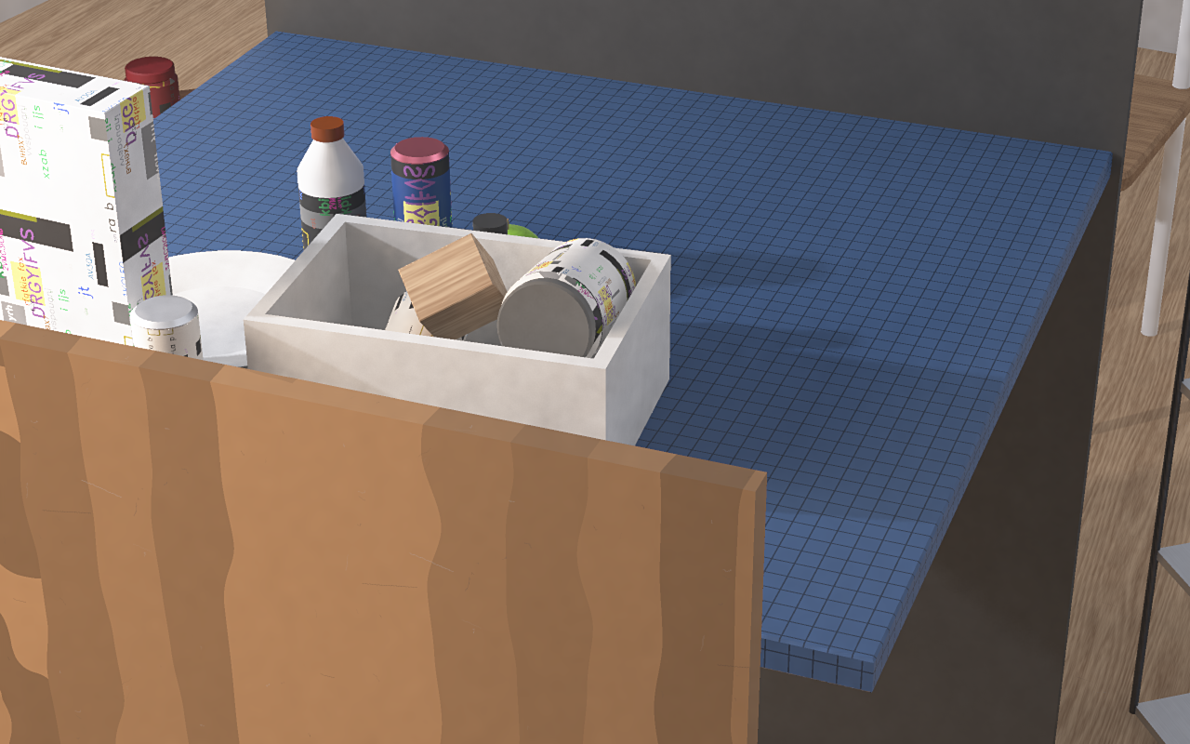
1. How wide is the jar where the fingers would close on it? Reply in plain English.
I'd put it at 8 cm.
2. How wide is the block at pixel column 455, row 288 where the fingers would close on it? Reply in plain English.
I'd put it at 7 cm.
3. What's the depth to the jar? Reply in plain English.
It's roughly 178 cm from the lens.
